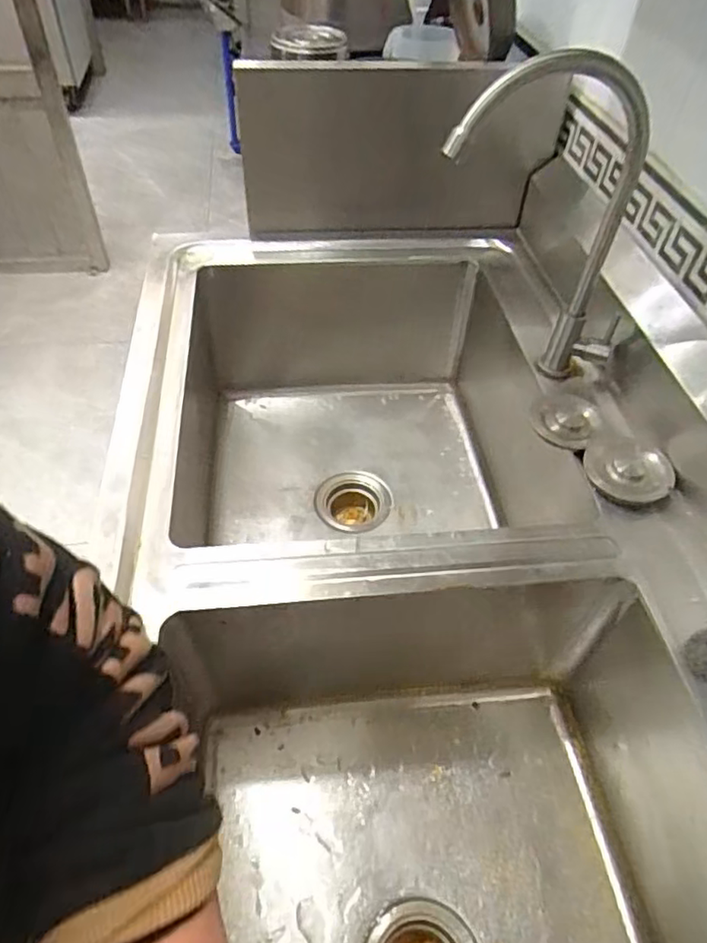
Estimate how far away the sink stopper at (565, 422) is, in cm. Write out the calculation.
Opposite edges: (531, 421), (600, 421)
Actual size ≈ 7.4 cm
Apparent size = 600 − 531 = 69 px
Focal length ≈ 610 px
Distance = focal length × actual size / apparent size = 610 × 7.4 / 69 = 65.4 cm
